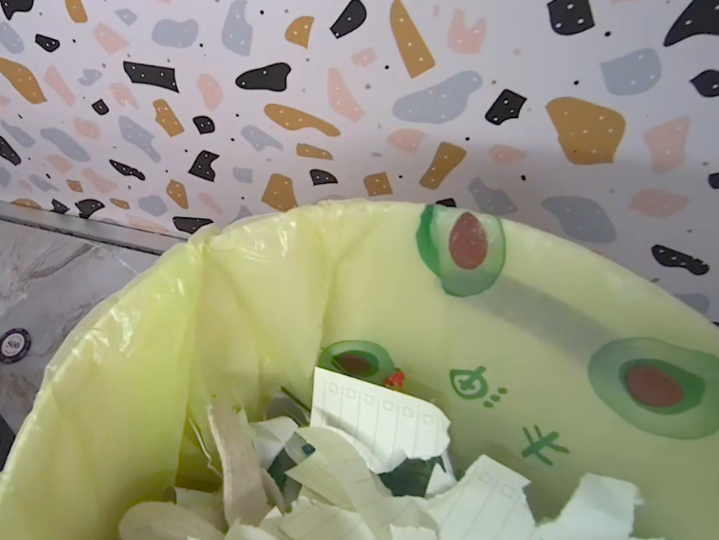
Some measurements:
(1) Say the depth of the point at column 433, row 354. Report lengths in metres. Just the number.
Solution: 0.283
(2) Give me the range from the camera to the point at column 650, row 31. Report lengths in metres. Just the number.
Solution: 0.390
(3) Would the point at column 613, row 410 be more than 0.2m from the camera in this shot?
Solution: yes
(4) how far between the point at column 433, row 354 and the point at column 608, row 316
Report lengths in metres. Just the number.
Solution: 0.073
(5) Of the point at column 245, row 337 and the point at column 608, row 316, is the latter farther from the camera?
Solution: no
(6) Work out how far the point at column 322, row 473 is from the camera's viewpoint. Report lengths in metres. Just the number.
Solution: 0.289
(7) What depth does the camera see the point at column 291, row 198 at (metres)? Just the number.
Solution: 0.556
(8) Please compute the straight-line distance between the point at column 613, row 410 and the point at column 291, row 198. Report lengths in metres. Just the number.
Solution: 0.367
